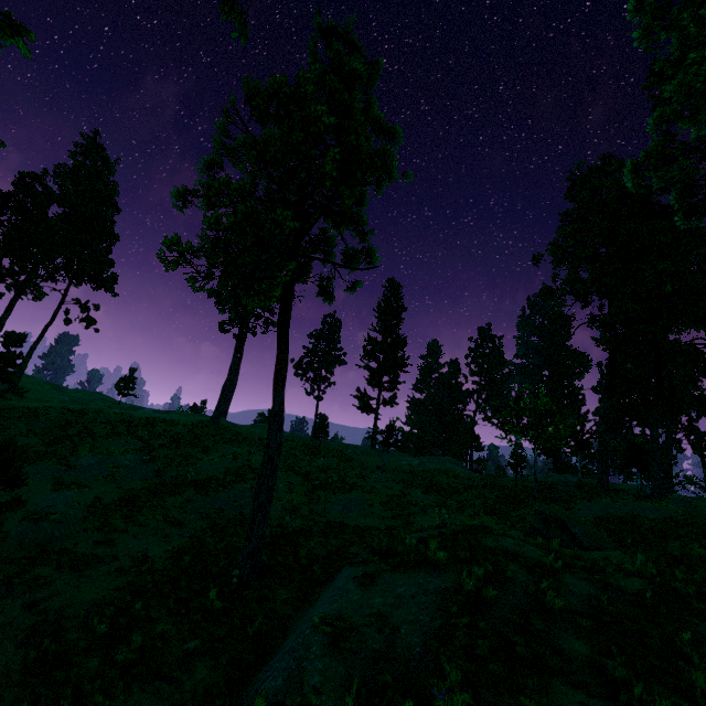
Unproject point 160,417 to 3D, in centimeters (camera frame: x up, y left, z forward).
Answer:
(-643, 1917, 3516)

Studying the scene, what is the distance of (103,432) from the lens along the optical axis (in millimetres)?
26562

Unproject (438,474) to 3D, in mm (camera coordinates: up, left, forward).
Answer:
(-12000, -8416, 34750)

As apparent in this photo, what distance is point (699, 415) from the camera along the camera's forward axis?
5281cm

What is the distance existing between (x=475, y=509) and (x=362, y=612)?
57.9 ft

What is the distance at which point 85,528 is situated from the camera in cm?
1378

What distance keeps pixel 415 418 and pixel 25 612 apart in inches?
2142

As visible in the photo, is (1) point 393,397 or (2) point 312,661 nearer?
(2) point 312,661

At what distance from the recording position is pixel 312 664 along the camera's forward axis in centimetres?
616

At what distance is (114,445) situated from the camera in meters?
24.9

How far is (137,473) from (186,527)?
6139 mm

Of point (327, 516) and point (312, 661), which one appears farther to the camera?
point (327, 516)

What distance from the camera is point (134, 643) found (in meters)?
7.43

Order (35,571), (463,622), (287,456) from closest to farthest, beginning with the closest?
(463,622), (35,571), (287,456)

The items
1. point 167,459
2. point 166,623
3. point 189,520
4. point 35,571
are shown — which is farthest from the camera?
point 167,459

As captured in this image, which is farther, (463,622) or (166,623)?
(166,623)

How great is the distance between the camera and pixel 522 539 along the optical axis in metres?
12.0

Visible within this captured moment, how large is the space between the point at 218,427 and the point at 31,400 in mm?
17709

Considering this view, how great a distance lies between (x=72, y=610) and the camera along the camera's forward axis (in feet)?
29.4

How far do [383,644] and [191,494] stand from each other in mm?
15287

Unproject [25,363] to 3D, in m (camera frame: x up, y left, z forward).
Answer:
(-0.73, 22.63, 24.42)

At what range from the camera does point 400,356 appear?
47.7 meters

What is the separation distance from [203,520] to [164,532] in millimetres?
1964
